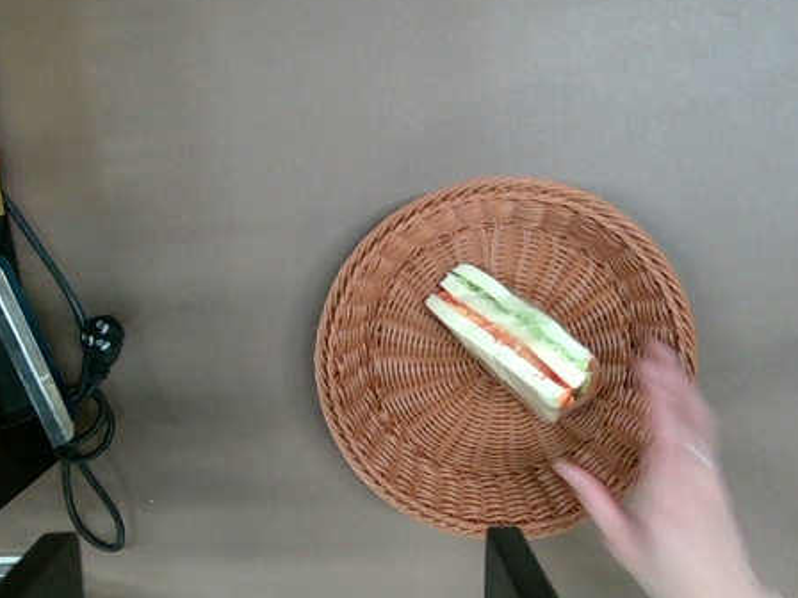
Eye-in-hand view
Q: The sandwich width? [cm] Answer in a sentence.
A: The sandwich is roughly 5.5 cm across.
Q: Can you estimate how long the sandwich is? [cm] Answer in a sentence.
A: The span of the sandwich along its longest direction is 14.4 cm.
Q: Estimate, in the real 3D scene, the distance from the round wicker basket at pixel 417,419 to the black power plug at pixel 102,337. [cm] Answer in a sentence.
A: The direct distance between the round wicker basket at pixel 417,419 and the black power plug at pixel 102,337 works out to 28.2 cm.
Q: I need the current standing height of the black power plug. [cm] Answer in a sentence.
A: As it sits, the black power plug is 2.4 cm tall.
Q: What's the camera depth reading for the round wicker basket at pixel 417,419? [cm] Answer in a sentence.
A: The round wicker basket at pixel 417,419 appears at a camera distance of 59.7 cm.
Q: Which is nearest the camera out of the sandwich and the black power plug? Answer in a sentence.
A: Between the sandwich and the black power plug, the one more in the foreground is the sandwich.
